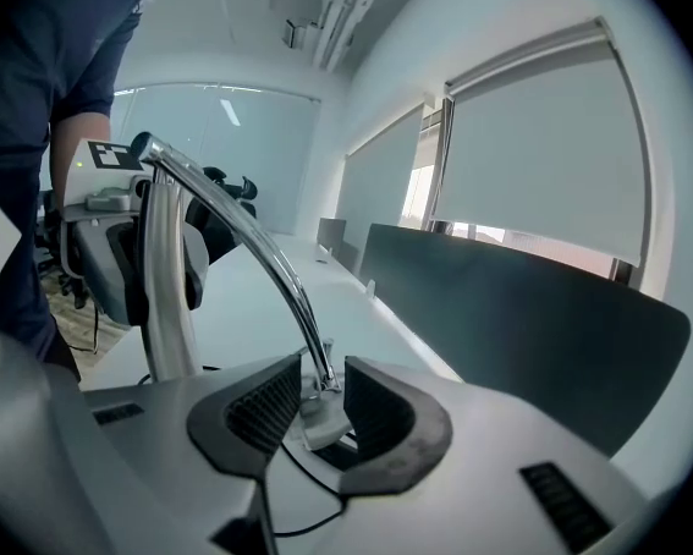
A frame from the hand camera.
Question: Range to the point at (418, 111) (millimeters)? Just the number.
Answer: 756

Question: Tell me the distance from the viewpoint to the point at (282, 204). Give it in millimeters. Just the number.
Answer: 1883

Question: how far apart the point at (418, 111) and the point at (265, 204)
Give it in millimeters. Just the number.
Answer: 1685

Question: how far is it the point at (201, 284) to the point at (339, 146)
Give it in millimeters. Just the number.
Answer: 2287

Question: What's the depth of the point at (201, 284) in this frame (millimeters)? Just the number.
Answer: 95

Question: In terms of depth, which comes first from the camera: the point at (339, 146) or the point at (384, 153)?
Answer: point at (384, 153)

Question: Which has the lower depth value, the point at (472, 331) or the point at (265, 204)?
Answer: point at (472, 331)

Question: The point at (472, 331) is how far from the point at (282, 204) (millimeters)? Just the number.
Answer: 2051

